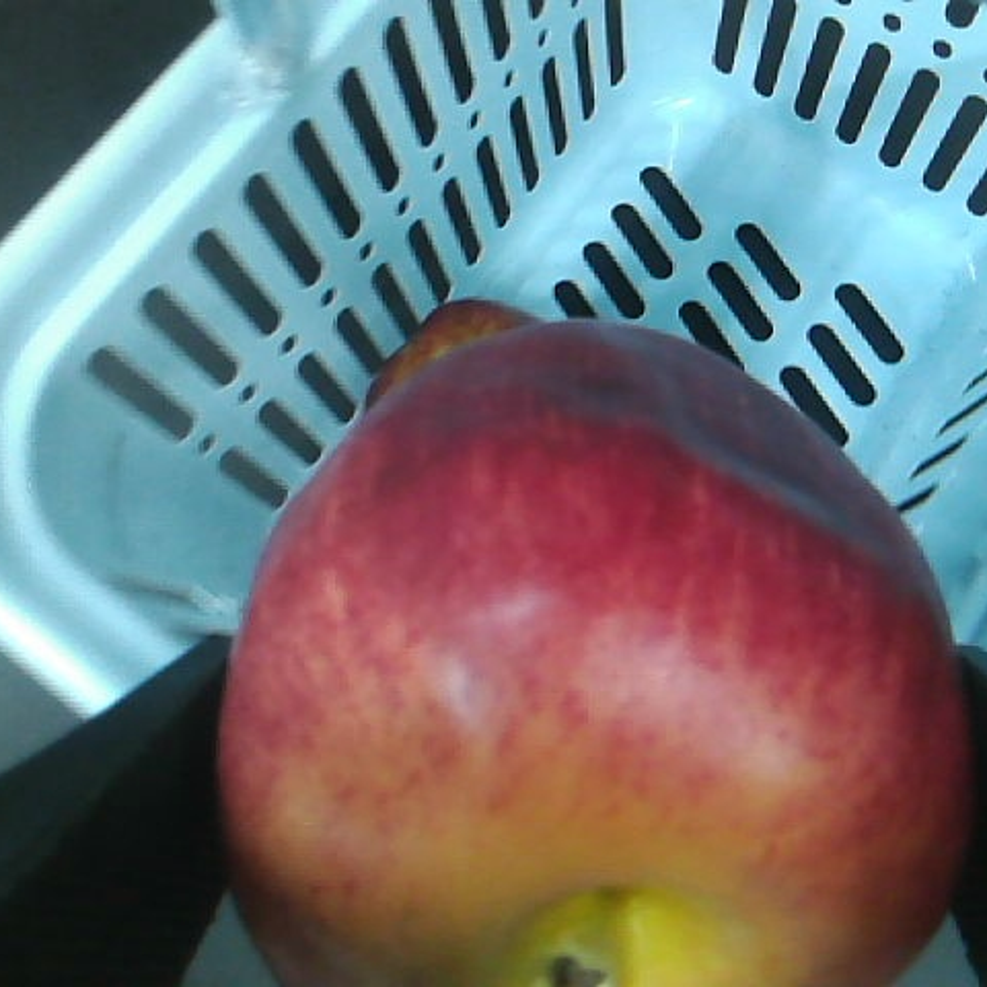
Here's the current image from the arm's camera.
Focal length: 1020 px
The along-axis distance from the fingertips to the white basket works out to 10.3 inches.
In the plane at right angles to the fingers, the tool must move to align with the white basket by 4.6 inches to the right and 0.7 inches up.
